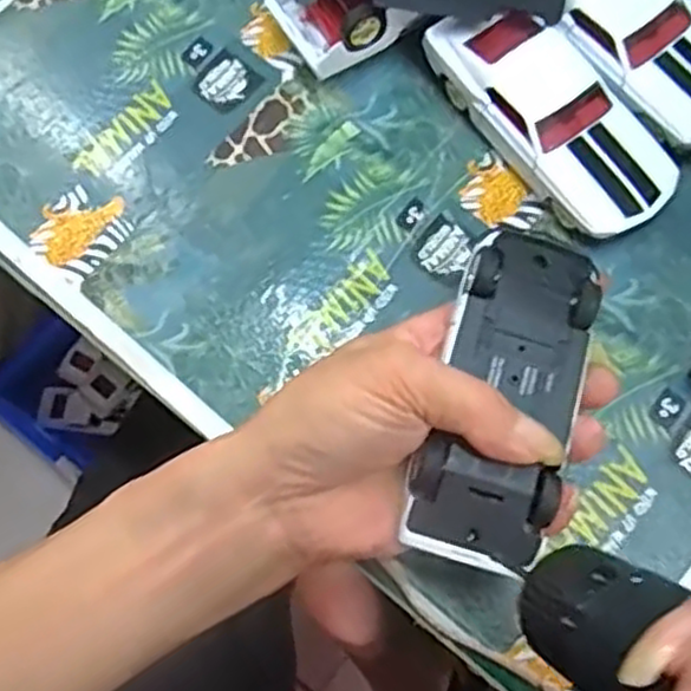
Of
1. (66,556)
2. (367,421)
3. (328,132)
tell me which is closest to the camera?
(367,421)

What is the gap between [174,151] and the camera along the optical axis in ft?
1.320

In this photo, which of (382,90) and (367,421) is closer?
(367,421)

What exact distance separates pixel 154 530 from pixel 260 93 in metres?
0.220

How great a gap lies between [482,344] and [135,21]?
0.253 meters

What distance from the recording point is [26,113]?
0.412 meters

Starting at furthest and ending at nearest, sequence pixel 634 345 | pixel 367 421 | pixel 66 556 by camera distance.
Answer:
pixel 634 345, pixel 66 556, pixel 367 421

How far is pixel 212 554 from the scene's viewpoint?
29.7 centimetres

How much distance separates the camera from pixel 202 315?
378mm

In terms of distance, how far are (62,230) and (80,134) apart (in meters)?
0.050

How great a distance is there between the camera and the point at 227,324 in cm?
37.9

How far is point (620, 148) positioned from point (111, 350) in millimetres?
245

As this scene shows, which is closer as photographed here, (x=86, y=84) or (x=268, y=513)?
(x=268, y=513)

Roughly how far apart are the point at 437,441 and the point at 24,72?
0.285 m

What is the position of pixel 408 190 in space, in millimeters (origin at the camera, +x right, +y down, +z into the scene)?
(29, -72, 388)

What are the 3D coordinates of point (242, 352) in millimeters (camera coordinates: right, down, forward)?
(-46, 3, 375)

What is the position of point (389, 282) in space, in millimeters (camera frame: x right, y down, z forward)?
(20, -28, 378)

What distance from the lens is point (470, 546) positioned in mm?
299

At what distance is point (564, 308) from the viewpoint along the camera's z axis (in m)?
0.318

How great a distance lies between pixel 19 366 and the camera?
1.102 m

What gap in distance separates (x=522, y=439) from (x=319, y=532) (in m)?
0.077

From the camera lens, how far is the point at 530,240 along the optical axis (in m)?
0.325

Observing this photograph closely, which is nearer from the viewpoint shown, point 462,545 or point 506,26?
point 462,545
